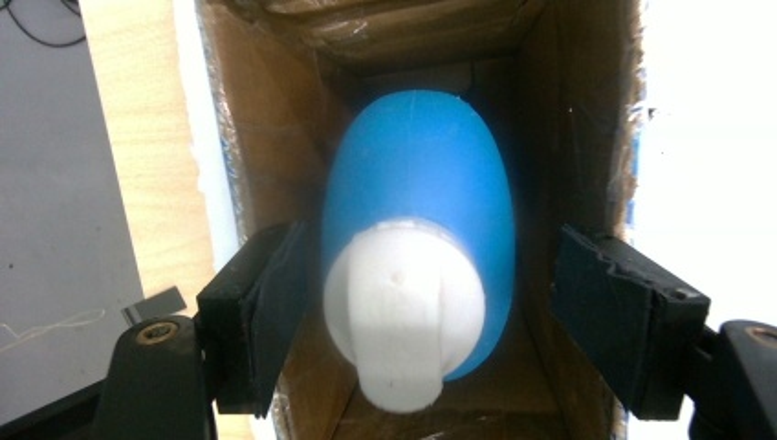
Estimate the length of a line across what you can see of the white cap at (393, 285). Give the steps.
Physical size ≈ 3.1 cm
Edge pixels: (362, 231), (444, 374)
Size in the image = sqrt((444 - 362)^2 + (374 - 231)^2) = 165 px
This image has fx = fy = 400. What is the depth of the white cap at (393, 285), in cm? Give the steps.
Depth = focal length * physical size / size in the image = 400 * 3.1 / 165 = 7.5 cm
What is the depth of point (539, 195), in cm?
17.3
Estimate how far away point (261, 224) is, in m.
0.12
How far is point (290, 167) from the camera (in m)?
0.14
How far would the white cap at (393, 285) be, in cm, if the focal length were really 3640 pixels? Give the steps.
Depth = focal length * physical size / size in the image = 3640 * 3.1 / 165 = 68.4 cm
